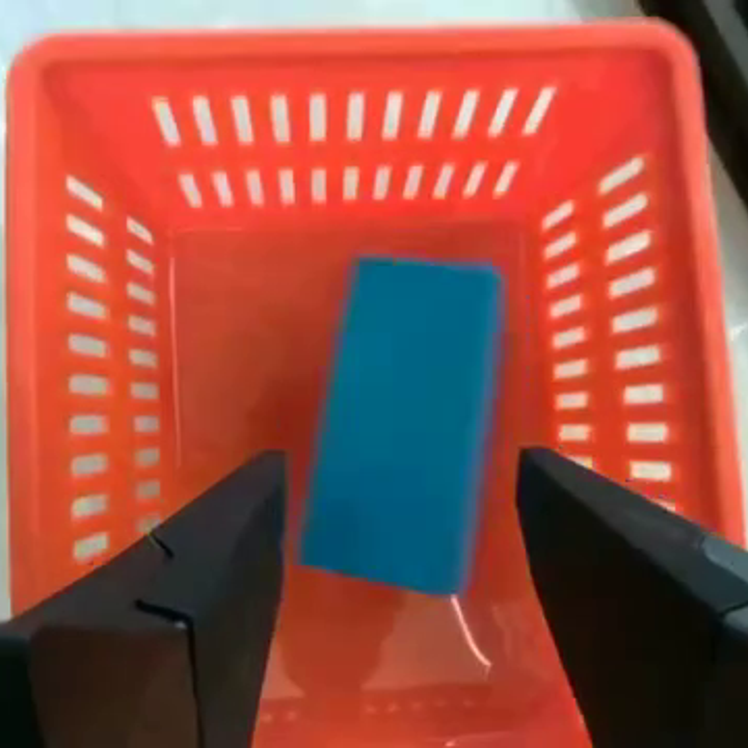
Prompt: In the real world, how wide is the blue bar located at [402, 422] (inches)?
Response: 1.2

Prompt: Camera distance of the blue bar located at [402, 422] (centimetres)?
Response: 13.1

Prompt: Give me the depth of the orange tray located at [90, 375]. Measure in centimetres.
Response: 12.1

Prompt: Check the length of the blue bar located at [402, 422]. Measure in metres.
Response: 0.063

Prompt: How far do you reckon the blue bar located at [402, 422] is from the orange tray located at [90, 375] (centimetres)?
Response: 5.8

